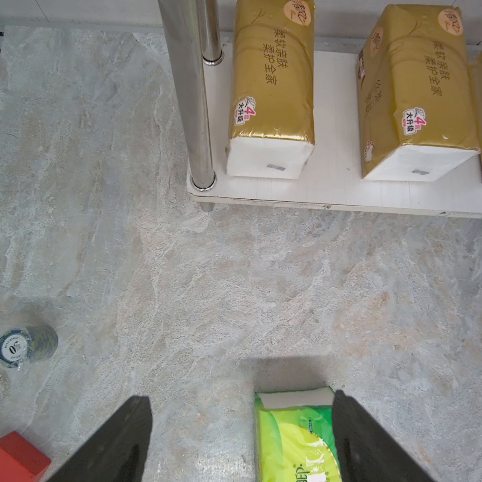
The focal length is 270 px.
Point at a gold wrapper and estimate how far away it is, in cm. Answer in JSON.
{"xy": [415, 109], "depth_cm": 25.3}
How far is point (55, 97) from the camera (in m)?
0.389
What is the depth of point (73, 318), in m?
0.336
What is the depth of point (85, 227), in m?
0.357
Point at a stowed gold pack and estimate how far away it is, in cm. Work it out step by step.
Position in the image: (271, 113)
Edges: (233, 85), (313, 89)
Span in pixels = √((313 − 233)² + (89 − 85)²) = 80 px
Physical span ≈ 7.5 cm
Depth = focal length × physical span ÷ span in pixels = 270 × 7.5 ÷ 80 = 25.3 cm
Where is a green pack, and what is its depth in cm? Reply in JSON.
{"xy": [295, 434], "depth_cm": 26.6}
